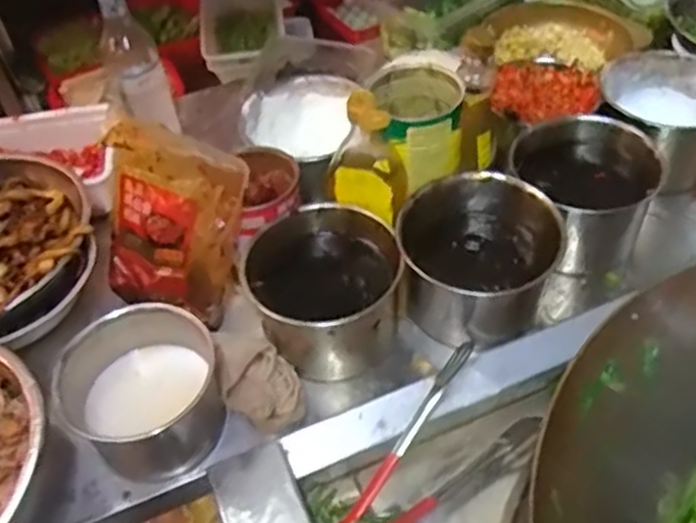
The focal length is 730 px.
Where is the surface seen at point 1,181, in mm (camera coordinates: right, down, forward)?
(-384, -89, 810)

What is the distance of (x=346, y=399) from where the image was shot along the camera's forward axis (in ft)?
2.34

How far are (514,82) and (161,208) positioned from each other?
0.43m

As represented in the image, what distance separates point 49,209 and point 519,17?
2.229 ft

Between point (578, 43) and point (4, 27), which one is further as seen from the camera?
point (4, 27)

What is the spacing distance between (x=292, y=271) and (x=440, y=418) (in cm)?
20.5

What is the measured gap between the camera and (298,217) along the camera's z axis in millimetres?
728

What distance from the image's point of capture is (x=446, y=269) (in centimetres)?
75.3

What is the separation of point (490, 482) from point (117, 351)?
367mm

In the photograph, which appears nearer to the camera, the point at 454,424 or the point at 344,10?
the point at 454,424

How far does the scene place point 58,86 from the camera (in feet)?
6.54

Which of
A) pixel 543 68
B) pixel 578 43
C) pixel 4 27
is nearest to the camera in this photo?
pixel 543 68

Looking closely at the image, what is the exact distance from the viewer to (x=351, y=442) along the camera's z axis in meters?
0.67

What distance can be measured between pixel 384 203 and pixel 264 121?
22.9 centimetres

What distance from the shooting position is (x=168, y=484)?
2.140ft

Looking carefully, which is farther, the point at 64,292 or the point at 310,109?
the point at 310,109

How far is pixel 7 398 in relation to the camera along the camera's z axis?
0.66 meters

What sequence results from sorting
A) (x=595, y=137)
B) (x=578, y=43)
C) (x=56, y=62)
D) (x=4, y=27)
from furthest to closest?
(x=56, y=62) → (x=4, y=27) → (x=578, y=43) → (x=595, y=137)

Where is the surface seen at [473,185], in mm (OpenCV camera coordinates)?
(129, -78, 753)

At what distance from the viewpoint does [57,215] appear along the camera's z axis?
0.79 metres

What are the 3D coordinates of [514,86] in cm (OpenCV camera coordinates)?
(19.3, -20.2, 84.6)

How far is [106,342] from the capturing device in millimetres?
676

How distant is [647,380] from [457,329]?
19.2 cm
